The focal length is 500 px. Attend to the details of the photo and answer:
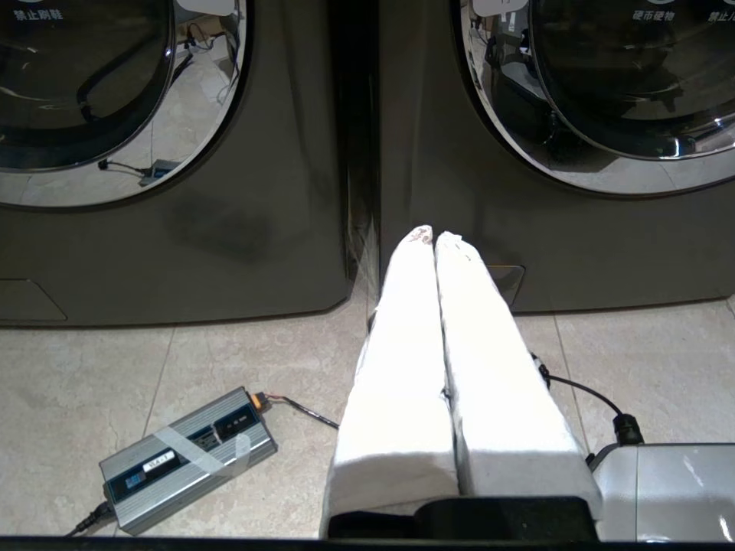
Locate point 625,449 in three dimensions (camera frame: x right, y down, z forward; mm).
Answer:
(259, 175, 493)

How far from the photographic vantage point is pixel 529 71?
0.51 m

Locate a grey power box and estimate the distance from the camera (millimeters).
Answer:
(187, 460), 685 millimeters

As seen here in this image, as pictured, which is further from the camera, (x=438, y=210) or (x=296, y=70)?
(x=438, y=210)

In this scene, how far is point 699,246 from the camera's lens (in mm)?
752

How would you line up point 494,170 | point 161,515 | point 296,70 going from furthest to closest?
point 161,515, point 494,170, point 296,70

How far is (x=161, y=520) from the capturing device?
681 mm

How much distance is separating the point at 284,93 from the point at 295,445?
0.49m

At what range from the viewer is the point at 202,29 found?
483mm

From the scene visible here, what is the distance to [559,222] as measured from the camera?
27.19 inches

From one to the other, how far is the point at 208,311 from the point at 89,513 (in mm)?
323

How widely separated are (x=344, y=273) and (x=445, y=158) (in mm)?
295

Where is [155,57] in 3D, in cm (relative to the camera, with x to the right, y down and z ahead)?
(-20.9, -21.6, 50.8)

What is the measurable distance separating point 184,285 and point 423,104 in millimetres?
457

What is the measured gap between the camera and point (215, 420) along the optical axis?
71.7cm

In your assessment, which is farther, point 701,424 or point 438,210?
point 701,424

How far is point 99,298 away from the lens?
0.80m

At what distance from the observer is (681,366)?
81.4 centimetres
